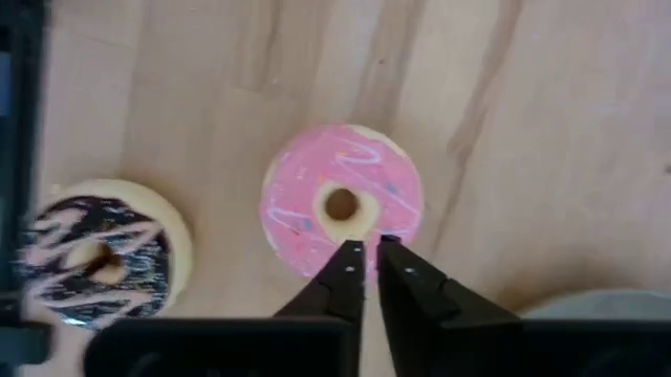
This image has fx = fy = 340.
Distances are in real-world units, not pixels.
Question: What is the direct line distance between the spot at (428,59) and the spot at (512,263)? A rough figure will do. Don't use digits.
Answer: thirteen centimetres

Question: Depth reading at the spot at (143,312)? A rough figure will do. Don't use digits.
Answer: eighteen centimetres

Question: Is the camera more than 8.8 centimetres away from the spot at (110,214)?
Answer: yes

